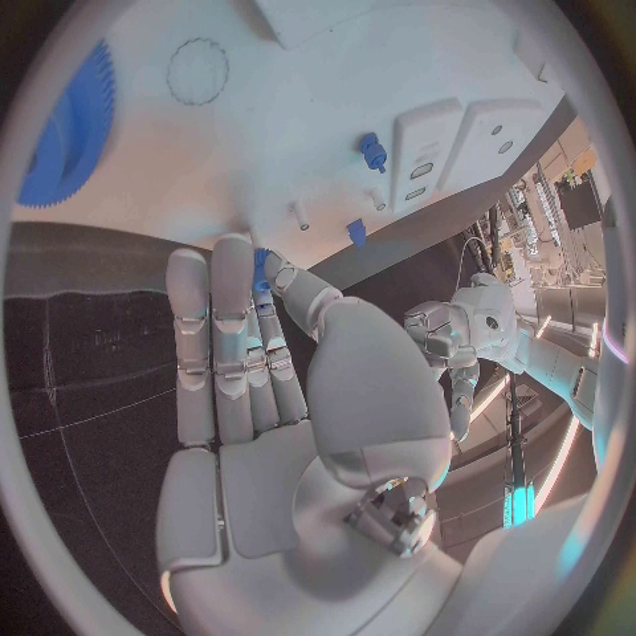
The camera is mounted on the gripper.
How far is the point at <354, 199> from me, looking through this camera? No need to be exact.
Answer: 155 mm
Compare the depth of the point at <406, 241> and the point at <158, 284>. Which is farther?
Answer: the point at <406, 241>
How far is the point at <158, 284> located from the point at <440, 264>? No need to be exact.
Answer: 850 mm
Distance of the point at <341, 241> from camera < 410 mm? True or false?
Answer: true
I'd like the distance from the camera to the point at <449, 158>. No need to be exact.
Answer: 112 mm
